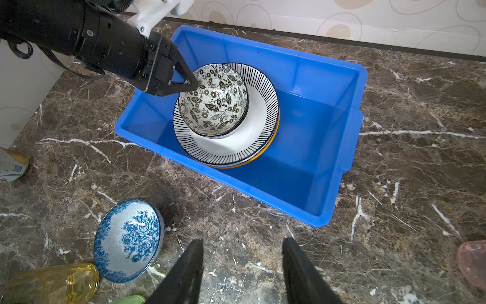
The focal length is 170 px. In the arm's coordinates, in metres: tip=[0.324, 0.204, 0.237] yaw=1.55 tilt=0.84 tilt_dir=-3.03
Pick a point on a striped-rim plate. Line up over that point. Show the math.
Striped-rim plate: at (237, 147)
Spot straight below the gripper: (259, 228)
Gap right in the picture ≈ -0.035 m
Gap up in the picture ≈ 0.132 m
Picture right, in the arm's axes = (cos(yaw), sin(yaw)) = (cos(1.55), sin(1.55)) = (0.021, 1.000)
Picture up, in the arm's axes = (-sin(yaw), cos(yaw)) = (-1.000, 0.021)
Move = gap right * picture right + gap up * picture up = -0.035 * (0.021, 1.000) + 0.132 * (-1.000, 0.021) = (-0.133, -0.032) m
Goal = tip + move = (0.324, 0.204) + (-0.133, -0.032) = (0.191, 0.172) m
Length of the move = sqrt((-0.133)^2 + (-0.032)^2) = 0.137 m
Lined up before the move (within 0.02 m)? 0.137 >= 0.02, so no
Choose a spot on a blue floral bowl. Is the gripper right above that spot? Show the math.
Blue floral bowl: at (128, 239)
Spot straight below the gripper: (259, 228)
Gap right in the picture ≈ -0.243 m
Gap up in the picture ≈ -0.018 m
Picture right, in the arm's axes = (cos(yaw), sin(yaw)) = (cos(1.55), sin(1.55)) = (0.021, 1.000)
Picture up, in the arm's axes = (-sin(yaw), cos(yaw)) = (-1.000, 0.021)
Move = gap right * picture right + gap up * picture up = -0.243 * (0.021, 1.000) + (-0.018) * (-1.000, 0.021) = (0.013, -0.243) m
Goal = tip + move = (0.324, 0.204) + (0.013, -0.243) = (0.337, -0.039) m
Length of the move = sqrt(0.013^2 + (-0.243)^2) = 0.243 m
Lined up (within 0.02 m)? 0.243 >= 0.02, so no
